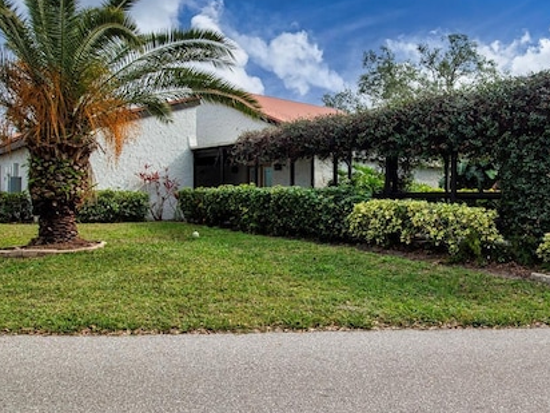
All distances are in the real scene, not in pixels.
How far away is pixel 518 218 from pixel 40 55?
8883 millimetres

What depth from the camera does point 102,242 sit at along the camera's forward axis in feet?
35.4

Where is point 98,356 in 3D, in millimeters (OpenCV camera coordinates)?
(-1522, 1306, 4517)

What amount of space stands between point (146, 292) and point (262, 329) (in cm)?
214

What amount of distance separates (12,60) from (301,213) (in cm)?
630

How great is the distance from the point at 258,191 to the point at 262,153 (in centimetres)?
257

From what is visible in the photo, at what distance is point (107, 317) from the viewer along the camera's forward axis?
5.63 metres

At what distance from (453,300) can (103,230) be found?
10386 millimetres

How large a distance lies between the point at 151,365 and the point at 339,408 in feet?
5.69

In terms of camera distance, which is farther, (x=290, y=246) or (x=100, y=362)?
(x=290, y=246)

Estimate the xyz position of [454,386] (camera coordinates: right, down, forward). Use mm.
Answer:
(1338, 1347, 3562)

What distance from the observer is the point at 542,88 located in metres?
7.92

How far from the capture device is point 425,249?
369 inches

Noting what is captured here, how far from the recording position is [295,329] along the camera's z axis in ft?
17.4

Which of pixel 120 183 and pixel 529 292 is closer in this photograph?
pixel 529 292

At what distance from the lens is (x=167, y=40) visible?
406 inches

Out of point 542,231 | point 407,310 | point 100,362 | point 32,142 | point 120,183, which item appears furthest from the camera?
point 120,183

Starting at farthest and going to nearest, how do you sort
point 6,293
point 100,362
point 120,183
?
point 120,183
point 6,293
point 100,362

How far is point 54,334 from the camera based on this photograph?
17.2 feet

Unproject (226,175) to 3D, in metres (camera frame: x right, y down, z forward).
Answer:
(-1.92, -1.22, 20.72)

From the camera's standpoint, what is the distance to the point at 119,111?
1014 cm

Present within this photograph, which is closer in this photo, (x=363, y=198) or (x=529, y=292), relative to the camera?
(x=529, y=292)

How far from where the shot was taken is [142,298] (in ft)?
21.1
